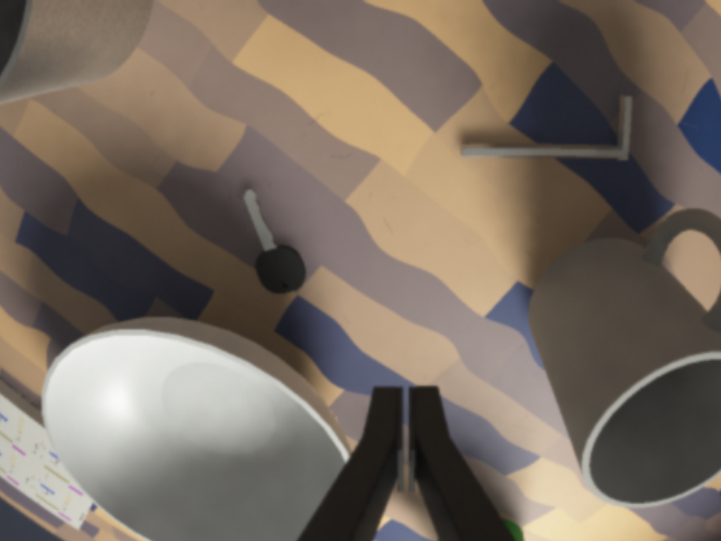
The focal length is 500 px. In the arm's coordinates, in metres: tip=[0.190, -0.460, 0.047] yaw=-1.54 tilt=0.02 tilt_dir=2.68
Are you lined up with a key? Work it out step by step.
Key: pixel (274, 255)
Spot straight below the gripper: (407, 267)
Gap right in the picture ≈ -0.068 m
Gap up in the picture ≈ 0.008 m
Picture right, in the arm's axes = (cos(yaw), sin(yaw)) = (cos(-1.54), sin(-1.54)) = (0.031, -1.000)
Picture up, in the arm's axes = (-sin(yaw), cos(yaw)) = (1.000, 0.031)
Move = gap right × picture right + gap up × picture up = -0.068 × (0.031, -1.000) + 0.008 × (1.000, 0.031) = (0.006, 0.068) m
Goal = tip + move = (0.190, -0.460) + (0.006, 0.068) = (0.196, -0.392) m
Length of the move = √(0.006² + 0.068²) = 0.068 m
Lined up (within 0.02 m)? 0.068 ≥ 0.02, so no
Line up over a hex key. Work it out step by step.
Hex key: pixel (563, 150)
Spot straight below the gripper: (407, 267)
Gap right in the picture ≈ 0.073 m
Gap up in the picture ≈ 0.063 m
Picture right, in the arm's axes = (cos(yaw), sin(yaw)) = (cos(-1.54), sin(-1.54)) = (0.031, -1.000)
Picture up, in the arm's axes = (-sin(yaw), cos(yaw)) = (1.000, 0.031)
Move = gap right × picture right + gap up × picture up = 0.073 × (0.031, -1.000) + 0.063 × (1.000, 0.031) = (0.065, -0.071) m
Goal = tip + move = (0.190, -0.460) + (0.065, -0.071) = (0.255, -0.531) m
Length of the move = √(0.065² + (-0.071)²) = 0.096 m
Lined up before moving (within 0.02 m)? 0.096 ≥ 0.02, so no
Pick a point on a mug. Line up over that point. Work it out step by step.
Mug: pixel (633, 338)
Spot straight below the gripper: (407, 267)
Gap right in the picture ≈ 0.084 m
Gap up in the picture ≈ 0.010 m (measured in the arm's xy plane; from this camera angle, the point appears below the landing spot)
Picture right, in the arm's axes = (cos(yaw), sin(yaw)) = (cos(-1.54), sin(-1.54)) = (0.031, -1.000)
Picture up, in the arm's axes = (-sin(yaw), cos(yaw)) = (1.000, 0.031)
Move = gap right × picture right + gap up × picture up = 0.084 × (0.031, -1.000) + 0.010 × (1.000, 0.031) = (0.013, -0.084) m
Goal = tip + move = (0.190, -0.460) + (0.013, -0.084) = (0.203, -0.544) m
Length of the move = √(0.013² + (-0.084)²) = 0.085 m
Lined up before moving (within 0.02 m)? 0.085 ≥ 0.02, so no
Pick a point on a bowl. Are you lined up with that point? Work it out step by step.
Bowl: pixel (193, 437)
Spot straight below the gripper: (407, 267)
Gap right in the picture ≈ -0.145 m
Gap up in the picture ≈ -0.124 m
Picture right, in the arm's axes = (cos(yaw), sin(yaw)) = (cos(-1.54), sin(-1.54)) = (0.031, -1.000)
Picture up, in the arm's axes = (-sin(yaw), cos(yaw)) = (1.000, 0.031)
Move = gap right × picture right + gap up × picture up = -0.145 × (0.031, -1.000) + (-0.124) × (1.000, 0.031) = (-0.128, 0.141) m
Goal = tip + move = (0.190, -0.460) + (-0.128, 0.141) = (0.062, -0.319) m
Length of the move = √((-0.128)² + 0.141²) = 0.190 m
Lined up (within 0.02 m)? 0.190 ≥ 0.02, so no
